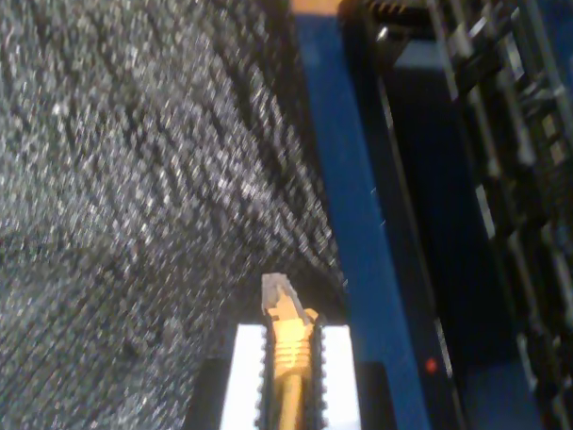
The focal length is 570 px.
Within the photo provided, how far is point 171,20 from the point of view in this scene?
0.445 metres

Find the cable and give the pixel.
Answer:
(289,359)

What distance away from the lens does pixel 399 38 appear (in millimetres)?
579

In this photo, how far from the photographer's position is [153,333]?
0.394 metres

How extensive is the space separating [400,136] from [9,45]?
329 mm

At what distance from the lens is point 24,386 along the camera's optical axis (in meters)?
0.354

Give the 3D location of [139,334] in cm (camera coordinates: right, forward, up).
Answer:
(-9.9, 39.0, -8.0)

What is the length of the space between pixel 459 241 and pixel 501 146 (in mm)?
147

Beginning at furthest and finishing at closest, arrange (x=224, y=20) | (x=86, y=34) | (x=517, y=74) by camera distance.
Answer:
(x=224, y=20) > (x=86, y=34) > (x=517, y=74)

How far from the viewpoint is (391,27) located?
0.578 m

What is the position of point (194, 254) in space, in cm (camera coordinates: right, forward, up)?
(-6.7, 41.9, -2.8)

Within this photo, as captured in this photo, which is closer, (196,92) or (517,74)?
(517,74)

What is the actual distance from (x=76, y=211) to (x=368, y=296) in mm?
254

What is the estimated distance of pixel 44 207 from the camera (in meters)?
0.382

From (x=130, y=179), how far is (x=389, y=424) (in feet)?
0.924

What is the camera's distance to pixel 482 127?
41.6 cm

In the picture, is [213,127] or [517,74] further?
[213,127]

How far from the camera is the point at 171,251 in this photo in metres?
0.412
